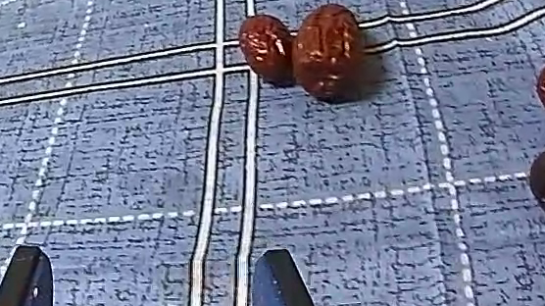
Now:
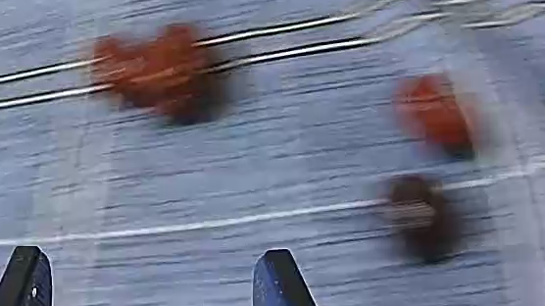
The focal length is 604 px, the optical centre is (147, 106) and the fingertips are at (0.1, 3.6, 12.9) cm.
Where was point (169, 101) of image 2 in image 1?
[316, 81]
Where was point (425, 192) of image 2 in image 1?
out of view
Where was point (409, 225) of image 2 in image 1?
out of view
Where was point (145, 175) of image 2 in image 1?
[303, 149]
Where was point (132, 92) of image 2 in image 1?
[276, 72]
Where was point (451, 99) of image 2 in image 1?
out of view
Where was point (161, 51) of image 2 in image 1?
[312, 32]
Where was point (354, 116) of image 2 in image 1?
[497, 97]
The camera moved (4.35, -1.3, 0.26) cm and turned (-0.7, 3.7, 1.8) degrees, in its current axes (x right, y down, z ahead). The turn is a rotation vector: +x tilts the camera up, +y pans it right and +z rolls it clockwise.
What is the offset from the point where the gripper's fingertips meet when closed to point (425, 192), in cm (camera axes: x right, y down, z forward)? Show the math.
Same point in image 1: out of view, so can't triangulate
Depth: about 16.0 cm
Right of the camera: about 8.0 cm
Down from the camera: about 2.5 cm
Offset = (right, down, depth) - fingertips = (8.0, 2.5, 16.0) - (0.1, 3.6, 12.9) = (7.9, -1.1, 3.1) cm
Between the fingers? no
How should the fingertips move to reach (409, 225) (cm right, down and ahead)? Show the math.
Same point in image 1: out of view, so can't triangulate
Depth: about 15.9 cm
Right of the camera: about 7.5 cm
Down from the camera: about 3.4 cm
Offset = (right, down, depth) - fingertips = (7.5, 3.4, 15.9) - (0.1, 3.6, 12.9) = (7.4, -0.2, 3.0) cm
Between the fingers? no
